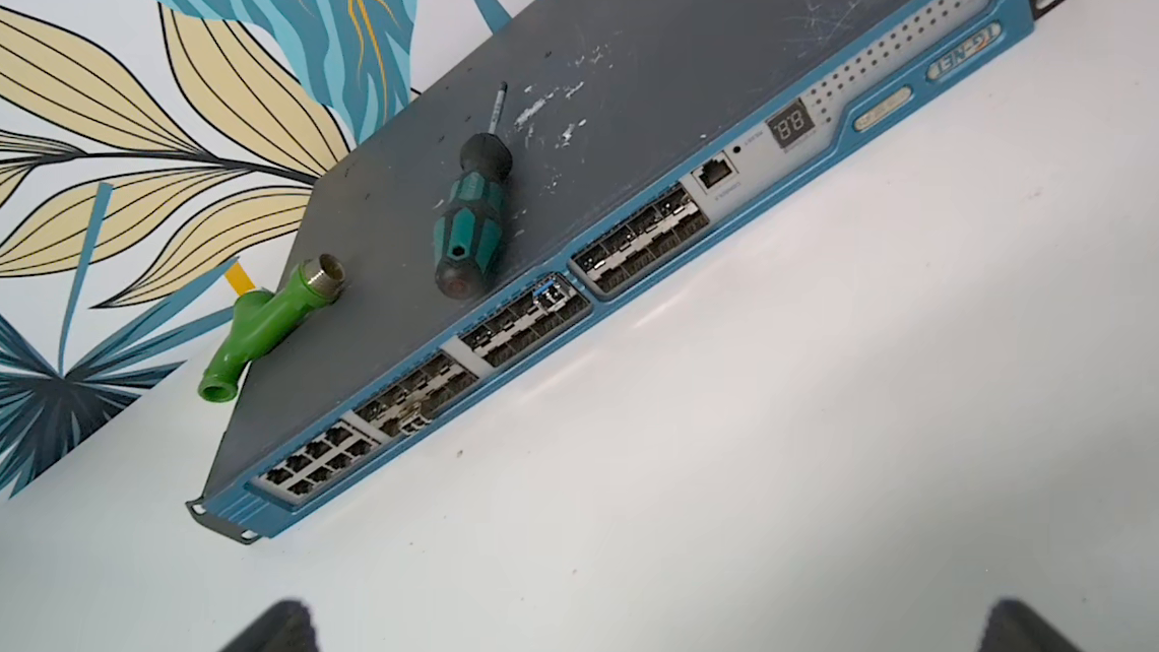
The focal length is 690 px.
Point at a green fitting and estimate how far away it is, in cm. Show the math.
Pixel: (269, 316)
Edge pixels: (199, 384), (330, 256)
Apparent size = sqrt((330 - 199)**2 + (384 - 256)**2) = 183 px
Actual size ~ 11.0 cm
Distance from the camera = focal length * actual size / apparent size = 690 * 11.0 / 183 = 41.5 cm
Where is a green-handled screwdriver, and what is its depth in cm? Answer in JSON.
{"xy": [472, 210], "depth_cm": 31.0}
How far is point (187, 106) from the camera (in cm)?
53.7
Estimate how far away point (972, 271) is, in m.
0.228
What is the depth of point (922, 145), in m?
0.274
